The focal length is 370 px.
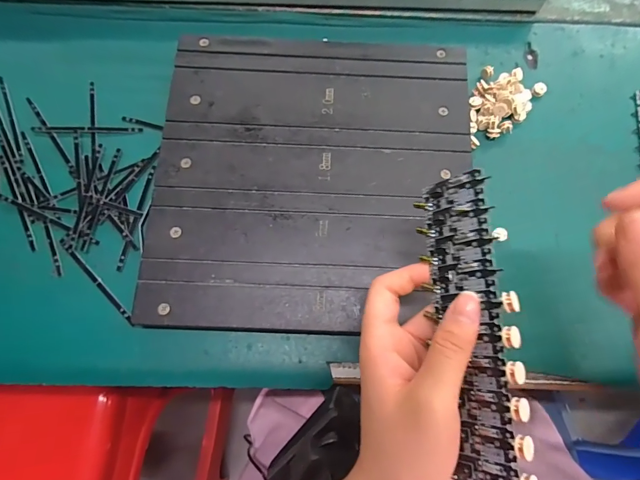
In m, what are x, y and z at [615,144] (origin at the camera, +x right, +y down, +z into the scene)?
(0.238, -0.076, 0.287)

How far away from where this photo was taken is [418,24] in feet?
1.044

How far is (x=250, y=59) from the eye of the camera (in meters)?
0.303

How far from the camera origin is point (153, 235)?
10.34 inches

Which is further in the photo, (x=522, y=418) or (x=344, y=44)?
(x=344, y=44)

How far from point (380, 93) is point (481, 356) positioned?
0.683ft

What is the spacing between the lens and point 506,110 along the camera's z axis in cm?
28.4

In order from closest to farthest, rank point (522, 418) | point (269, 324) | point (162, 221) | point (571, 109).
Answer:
point (522, 418)
point (269, 324)
point (162, 221)
point (571, 109)

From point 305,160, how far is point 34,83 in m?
0.235

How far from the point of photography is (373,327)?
0.194m

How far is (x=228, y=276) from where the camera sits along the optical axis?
251 millimetres

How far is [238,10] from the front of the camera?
333 millimetres

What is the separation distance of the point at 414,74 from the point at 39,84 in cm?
30.1

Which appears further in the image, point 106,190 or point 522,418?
point 106,190

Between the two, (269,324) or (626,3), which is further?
(626,3)

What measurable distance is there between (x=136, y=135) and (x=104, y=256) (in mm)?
98

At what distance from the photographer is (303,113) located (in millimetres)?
286

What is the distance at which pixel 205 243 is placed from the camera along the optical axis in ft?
0.846

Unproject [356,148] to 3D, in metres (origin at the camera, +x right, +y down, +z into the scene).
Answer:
(0.027, -0.067, 0.275)

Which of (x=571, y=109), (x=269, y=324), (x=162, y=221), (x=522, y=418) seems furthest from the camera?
(x=571, y=109)

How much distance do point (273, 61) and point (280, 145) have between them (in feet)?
0.247

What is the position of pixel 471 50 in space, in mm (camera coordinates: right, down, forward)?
(129, -160, 313)

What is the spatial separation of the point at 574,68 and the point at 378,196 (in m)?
0.211
